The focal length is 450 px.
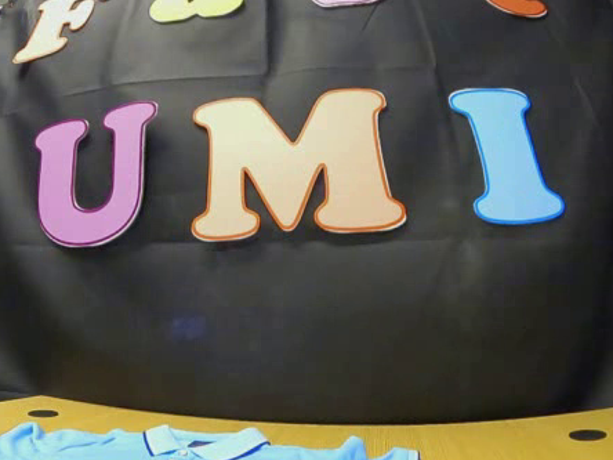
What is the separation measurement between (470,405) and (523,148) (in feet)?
1.649

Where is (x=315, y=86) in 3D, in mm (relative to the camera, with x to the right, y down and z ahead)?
(25, -314, 806)

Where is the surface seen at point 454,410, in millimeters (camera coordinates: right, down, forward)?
(253, 319, 628)

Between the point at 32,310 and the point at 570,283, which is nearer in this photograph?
the point at 570,283

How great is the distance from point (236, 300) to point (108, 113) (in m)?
0.504

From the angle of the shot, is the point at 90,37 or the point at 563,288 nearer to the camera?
the point at 563,288

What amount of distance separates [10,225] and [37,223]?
6.9cm

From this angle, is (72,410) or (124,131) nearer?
(72,410)

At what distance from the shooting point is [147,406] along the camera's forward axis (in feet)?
2.327

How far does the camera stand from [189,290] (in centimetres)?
73.2

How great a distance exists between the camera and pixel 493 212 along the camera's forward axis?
0.687 meters

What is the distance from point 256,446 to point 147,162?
597 mm

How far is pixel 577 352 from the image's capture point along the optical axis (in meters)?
0.614

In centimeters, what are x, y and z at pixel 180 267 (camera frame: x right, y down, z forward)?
(-21.9, 7.2, 74.1)

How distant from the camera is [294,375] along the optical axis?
0.684 meters

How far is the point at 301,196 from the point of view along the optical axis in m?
0.748

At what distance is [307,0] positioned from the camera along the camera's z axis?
875 millimetres

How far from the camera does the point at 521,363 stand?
627 millimetres

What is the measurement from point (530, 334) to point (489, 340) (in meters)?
0.076

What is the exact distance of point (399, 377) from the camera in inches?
25.85

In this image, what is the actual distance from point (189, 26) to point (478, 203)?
725 millimetres

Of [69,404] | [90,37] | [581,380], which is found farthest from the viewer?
[90,37]

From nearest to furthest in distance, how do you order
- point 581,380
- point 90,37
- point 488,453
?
point 488,453, point 581,380, point 90,37
